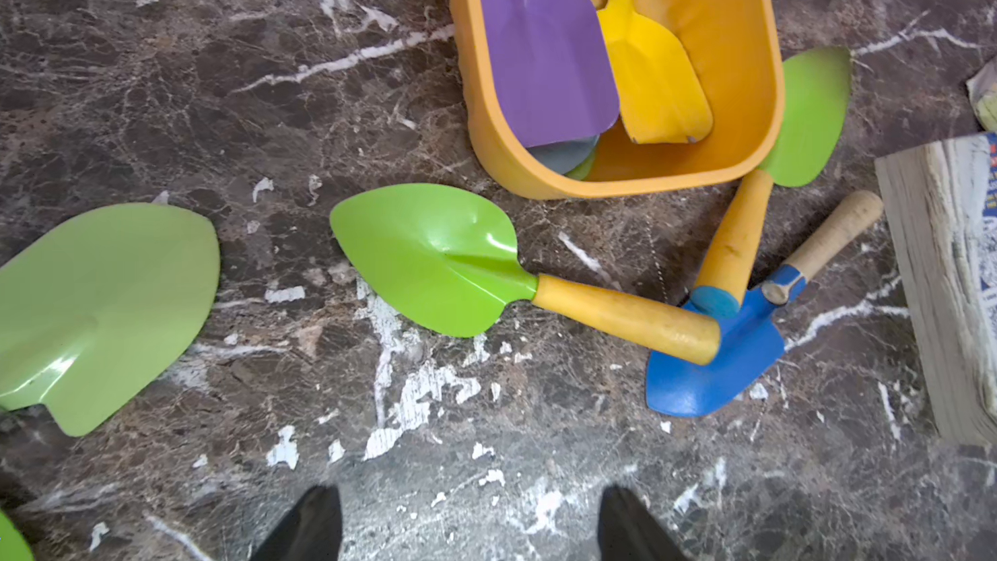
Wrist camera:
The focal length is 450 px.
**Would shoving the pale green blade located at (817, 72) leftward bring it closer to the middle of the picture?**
yes

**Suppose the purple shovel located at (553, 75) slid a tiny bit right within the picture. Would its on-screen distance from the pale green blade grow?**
no

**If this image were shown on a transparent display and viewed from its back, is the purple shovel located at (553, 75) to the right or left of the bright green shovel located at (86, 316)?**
left

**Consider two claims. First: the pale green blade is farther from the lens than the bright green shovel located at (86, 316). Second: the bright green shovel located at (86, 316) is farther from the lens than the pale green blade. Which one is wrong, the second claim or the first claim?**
the second claim

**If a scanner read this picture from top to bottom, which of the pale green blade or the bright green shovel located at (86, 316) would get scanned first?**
the pale green blade

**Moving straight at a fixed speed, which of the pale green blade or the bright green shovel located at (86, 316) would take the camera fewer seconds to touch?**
the bright green shovel

